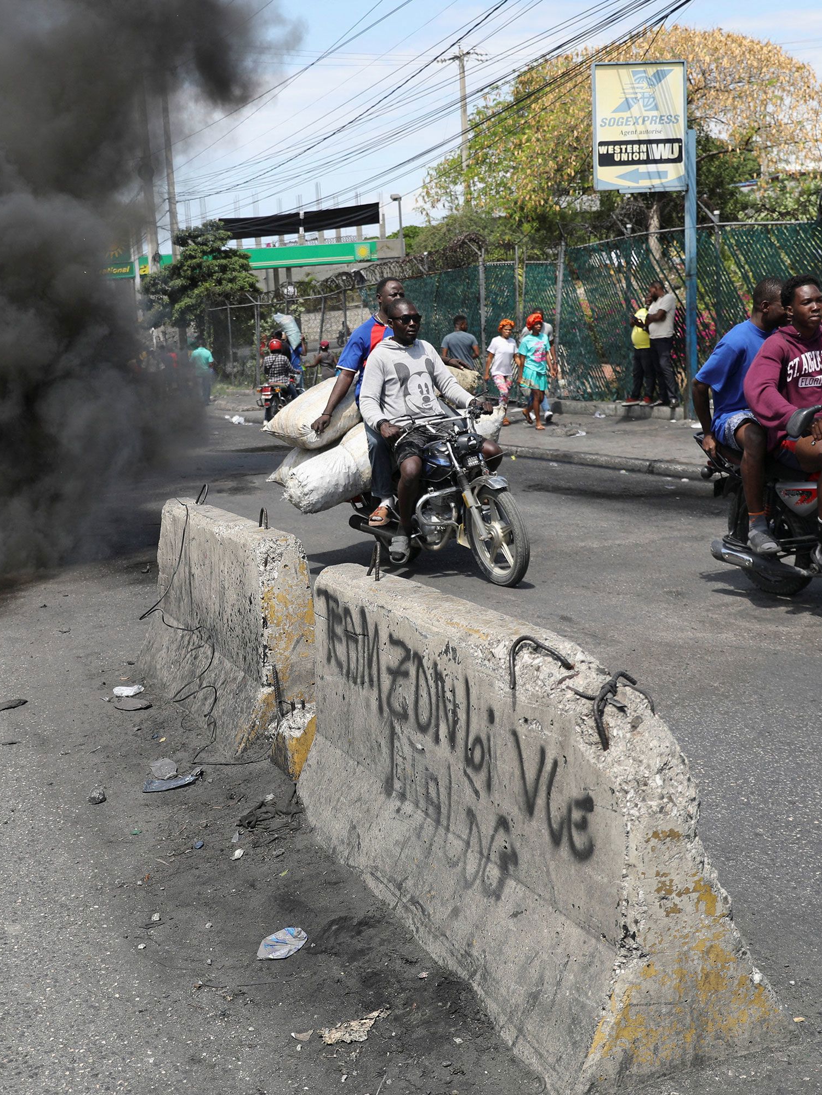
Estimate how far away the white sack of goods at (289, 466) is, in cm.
881.2
